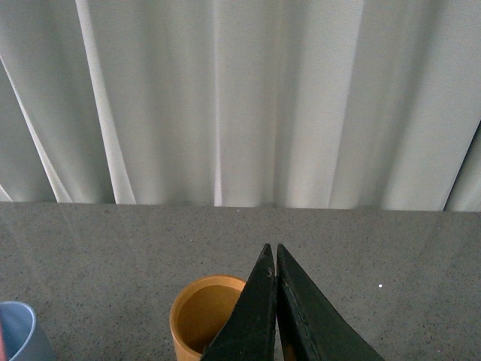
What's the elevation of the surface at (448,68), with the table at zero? The surface at (448,68) is 0.269 m above the table.
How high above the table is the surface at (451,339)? Measured up from the table, the surface at (451,339) is at 0.000 m.
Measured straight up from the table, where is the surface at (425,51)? Relative to the table, the height of the surface at (425,51) is 0.292 m.
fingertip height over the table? The tool tip's height over the table is 0.292 m.
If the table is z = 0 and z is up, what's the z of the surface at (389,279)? Relative to the table, the height of the surface at (389,279) is 0.000 m.
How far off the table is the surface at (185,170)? Relative to the table, the height of the surface at (185,170) is 0.069 m.
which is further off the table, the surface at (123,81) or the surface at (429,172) Of the surface at (123,81) and the surface at (429,172), the surface at (123,81) is higher.
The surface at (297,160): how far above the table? The surface at (297,160) is 0.102 m above the table.
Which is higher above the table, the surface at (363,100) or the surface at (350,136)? The one that's higher is the surface at (363,100).
